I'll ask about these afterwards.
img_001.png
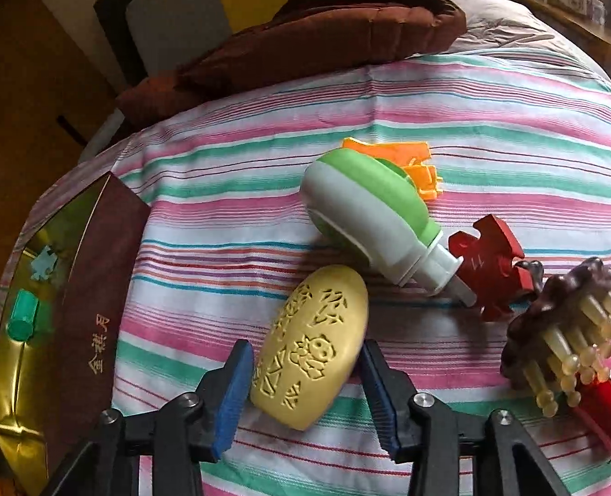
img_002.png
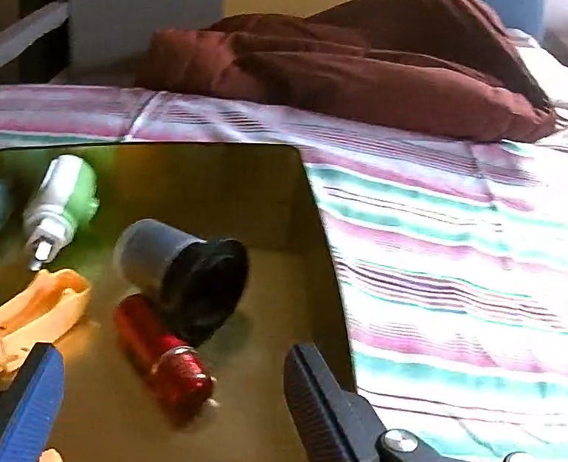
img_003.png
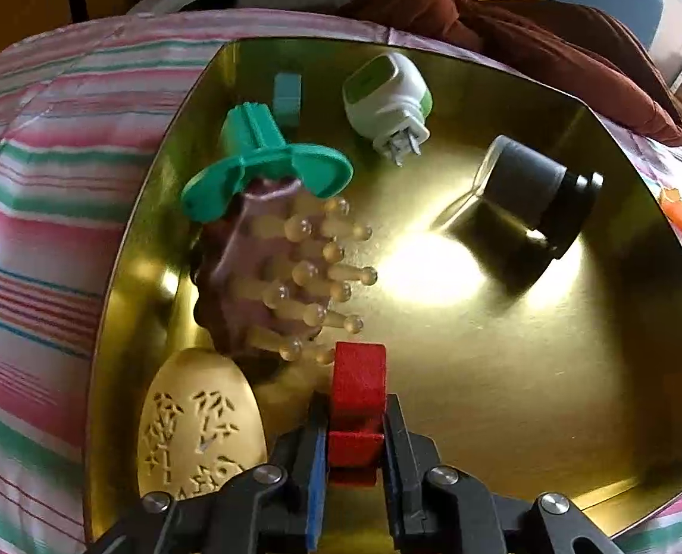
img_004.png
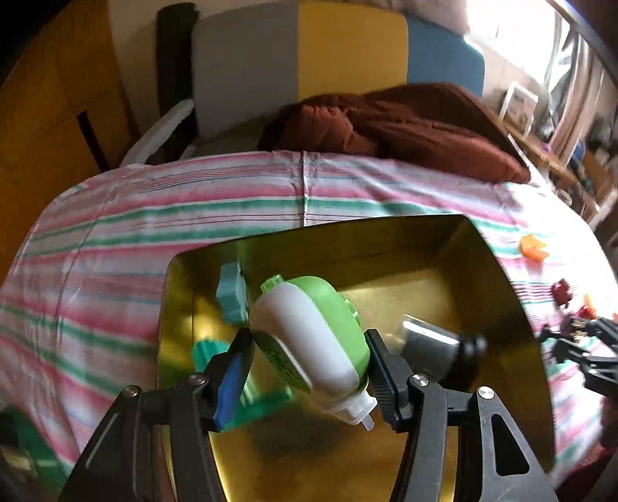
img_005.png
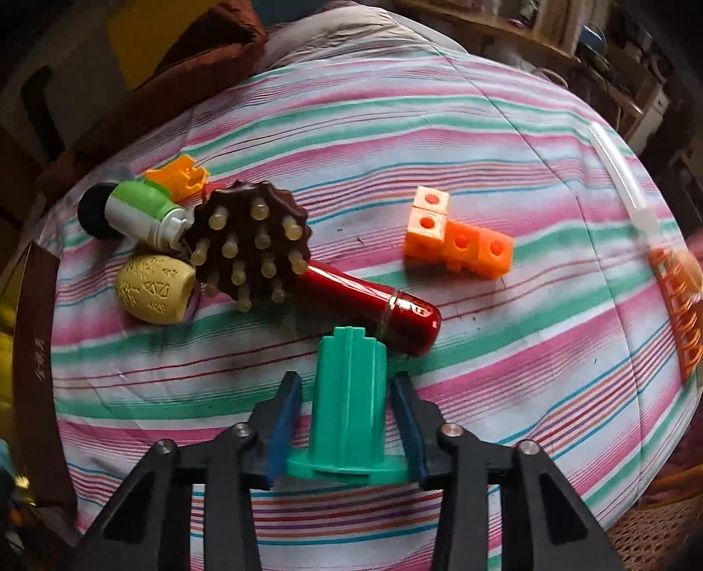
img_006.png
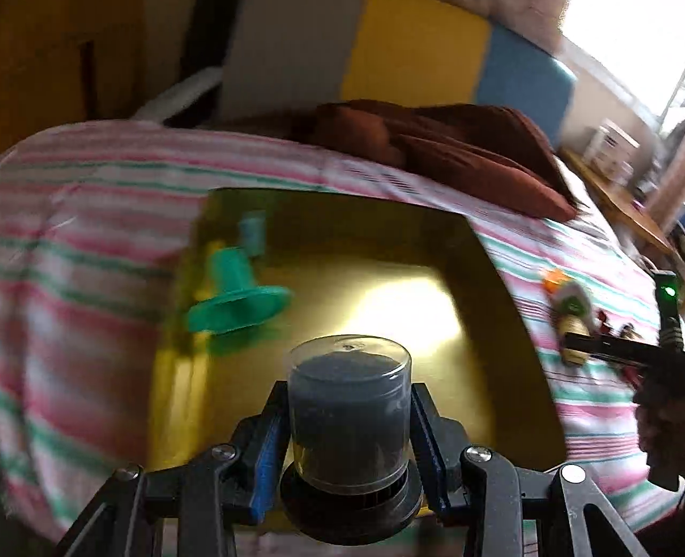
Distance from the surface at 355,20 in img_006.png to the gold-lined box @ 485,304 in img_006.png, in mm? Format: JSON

{"answer_mm": 896}

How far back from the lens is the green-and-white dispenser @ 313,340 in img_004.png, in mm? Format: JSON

{"answer_mm": 87}

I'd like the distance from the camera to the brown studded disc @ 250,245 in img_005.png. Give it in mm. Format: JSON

{"answer_mm": 116}

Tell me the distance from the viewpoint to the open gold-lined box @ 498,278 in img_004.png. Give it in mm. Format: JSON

{"answer_mm": 164}

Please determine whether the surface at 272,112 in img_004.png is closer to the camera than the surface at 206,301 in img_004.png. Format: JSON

{"answer": false}

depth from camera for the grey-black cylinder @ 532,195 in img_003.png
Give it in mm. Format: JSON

{"answer_mm": 178}

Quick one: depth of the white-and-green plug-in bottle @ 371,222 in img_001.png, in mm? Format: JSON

{"answer_mm": 105}

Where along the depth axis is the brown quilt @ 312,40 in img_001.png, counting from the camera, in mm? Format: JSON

{"answer_mm": 230}

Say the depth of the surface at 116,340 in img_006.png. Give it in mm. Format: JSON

{"answer_mm": 227}

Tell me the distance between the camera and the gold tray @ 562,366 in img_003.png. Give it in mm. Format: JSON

{"answer_mm": 160}

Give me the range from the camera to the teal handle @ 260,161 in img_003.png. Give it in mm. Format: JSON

{"answer_mm": 145}

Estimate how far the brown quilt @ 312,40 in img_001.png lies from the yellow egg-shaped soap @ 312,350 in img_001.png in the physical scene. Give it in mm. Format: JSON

{"answer_mm": 284}

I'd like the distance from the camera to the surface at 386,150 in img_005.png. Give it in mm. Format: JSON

{"answer_mm": 178}

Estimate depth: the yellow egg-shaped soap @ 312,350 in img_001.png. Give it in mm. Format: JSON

{"answer_mm": 99}

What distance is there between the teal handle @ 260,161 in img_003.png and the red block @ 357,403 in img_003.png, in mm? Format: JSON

{"answer_mm": 103}

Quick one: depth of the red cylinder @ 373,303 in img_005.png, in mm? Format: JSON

{"answer_mm": 117}

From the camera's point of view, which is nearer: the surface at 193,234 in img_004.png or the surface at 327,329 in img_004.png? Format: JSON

{"answer": "surface at 327,329 in img_004.png"}

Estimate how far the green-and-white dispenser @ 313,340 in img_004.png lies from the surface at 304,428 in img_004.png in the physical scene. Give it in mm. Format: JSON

{"answer_mm": 110}

